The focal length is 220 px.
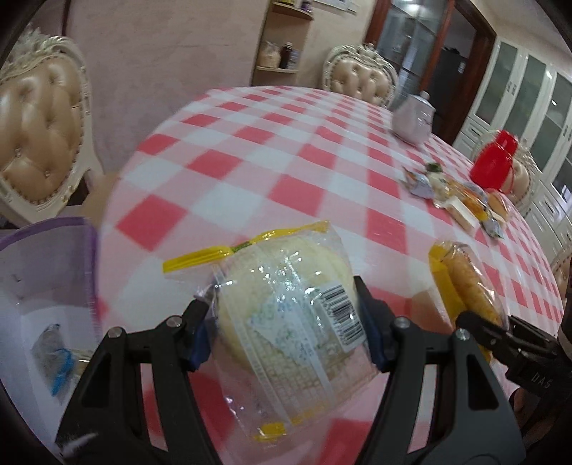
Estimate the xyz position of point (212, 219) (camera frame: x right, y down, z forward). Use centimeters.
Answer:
(-6.9, -0.5, 19.1)

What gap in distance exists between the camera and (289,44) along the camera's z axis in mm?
857

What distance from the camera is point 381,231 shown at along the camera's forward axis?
0.23m

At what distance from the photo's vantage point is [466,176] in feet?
1.79

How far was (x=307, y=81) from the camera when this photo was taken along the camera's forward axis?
1206 mm

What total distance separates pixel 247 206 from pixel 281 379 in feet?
0.55

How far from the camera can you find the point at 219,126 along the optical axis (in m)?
0.33

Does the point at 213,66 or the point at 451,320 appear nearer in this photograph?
the point at 451,320

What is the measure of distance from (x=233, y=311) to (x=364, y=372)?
0.06m

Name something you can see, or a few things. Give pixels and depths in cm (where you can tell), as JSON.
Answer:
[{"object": "red jug", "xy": [494, 161]}, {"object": "small packet", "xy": [53, 355]}, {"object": "red-and-white checked table", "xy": [271, 150], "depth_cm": 30.7}, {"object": "wrapped round bun", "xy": [286, 314], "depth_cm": 7.6}, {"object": "pale teapot", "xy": [410, 118], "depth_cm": 47.8}]

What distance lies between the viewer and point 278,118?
41.7cm

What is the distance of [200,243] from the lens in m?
0.17

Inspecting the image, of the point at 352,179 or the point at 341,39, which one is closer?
the point at 352,179

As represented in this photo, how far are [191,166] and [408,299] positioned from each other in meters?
0.27

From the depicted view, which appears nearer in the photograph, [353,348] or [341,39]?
[353,348]

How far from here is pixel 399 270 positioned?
0.20m

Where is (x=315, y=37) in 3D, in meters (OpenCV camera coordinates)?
(0.168, -1.150, 0.980)

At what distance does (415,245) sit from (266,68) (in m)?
1.04
